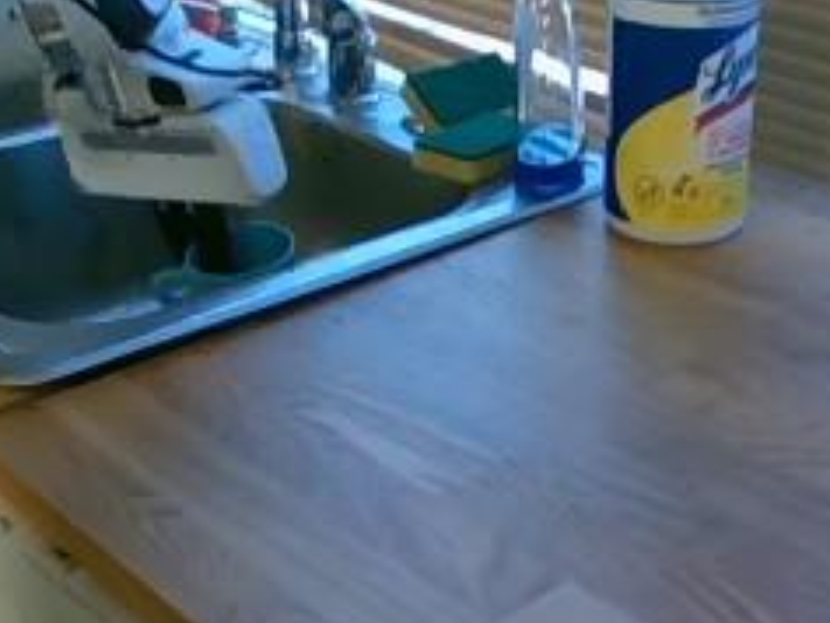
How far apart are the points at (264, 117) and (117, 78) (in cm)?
10.3
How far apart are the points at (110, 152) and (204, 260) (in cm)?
10.6
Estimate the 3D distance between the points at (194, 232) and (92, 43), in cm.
21.5
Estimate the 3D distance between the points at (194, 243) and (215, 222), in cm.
2.5
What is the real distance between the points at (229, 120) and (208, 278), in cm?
16.3
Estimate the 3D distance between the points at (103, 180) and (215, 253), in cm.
10.5
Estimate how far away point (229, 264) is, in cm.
109.2
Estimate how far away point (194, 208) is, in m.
1.048
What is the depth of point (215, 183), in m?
1.009
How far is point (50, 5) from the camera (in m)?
0.849
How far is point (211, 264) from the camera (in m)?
1.075
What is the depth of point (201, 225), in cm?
105.6
